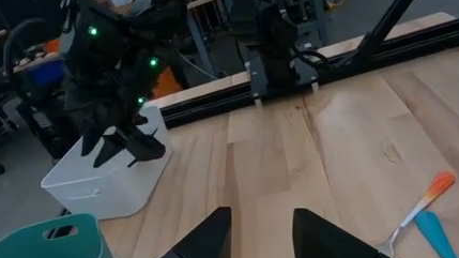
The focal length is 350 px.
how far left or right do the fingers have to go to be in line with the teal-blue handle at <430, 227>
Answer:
Right by 17.5 cm.
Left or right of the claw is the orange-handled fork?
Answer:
Right.
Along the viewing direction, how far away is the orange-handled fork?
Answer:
37.0 cm.
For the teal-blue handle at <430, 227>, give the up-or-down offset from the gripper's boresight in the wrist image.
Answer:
Down by 11.1 cm.
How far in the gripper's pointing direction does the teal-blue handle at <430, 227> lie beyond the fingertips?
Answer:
19.4 cm.
